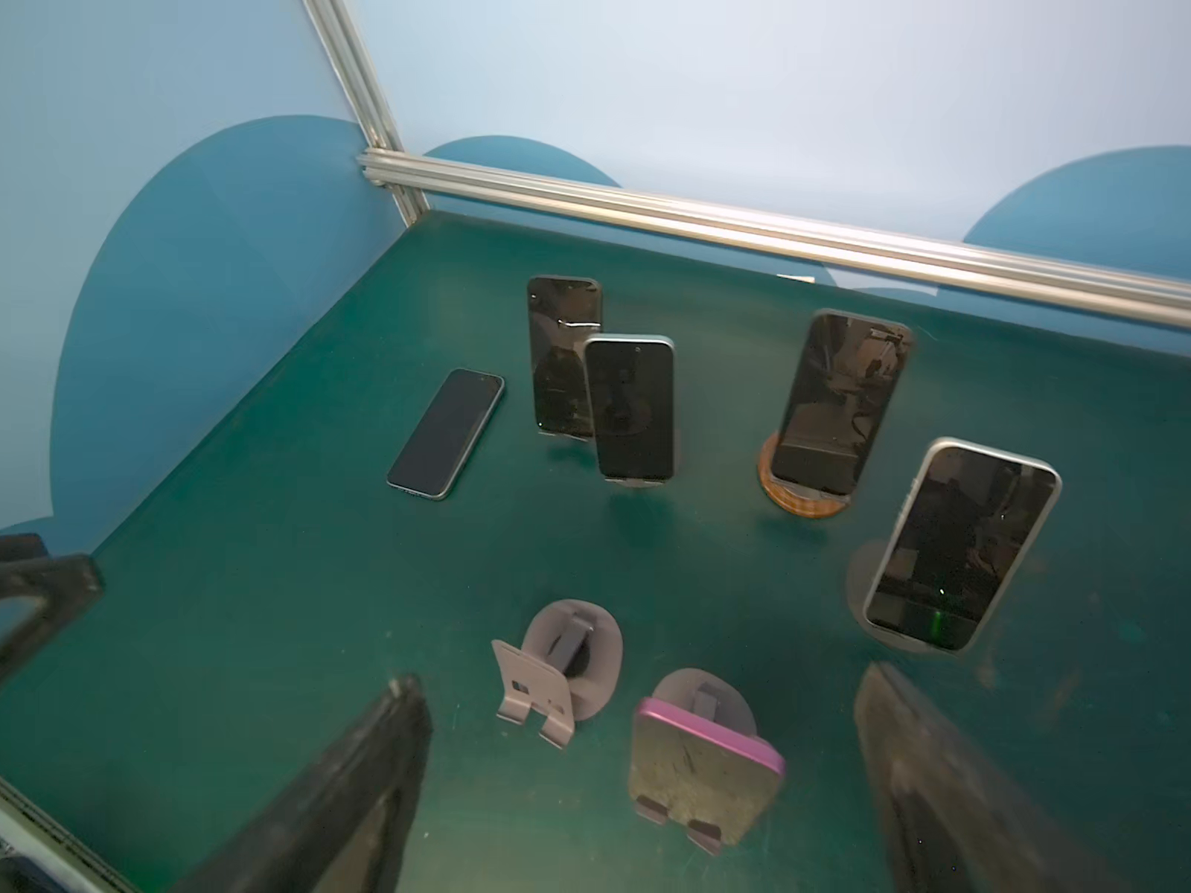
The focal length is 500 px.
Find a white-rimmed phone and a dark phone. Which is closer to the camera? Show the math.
White-rimmed phone: at (985, 494), depth ≈ 30.7 cm
Dark phone: at (434, 454), depth ≈ 52.0 cm
Compare the depths: 30.7 < 52.0
Closer: white-rimmed phone
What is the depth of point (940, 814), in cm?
6.5
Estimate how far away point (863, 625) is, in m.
0.404
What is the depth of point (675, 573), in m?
0.439
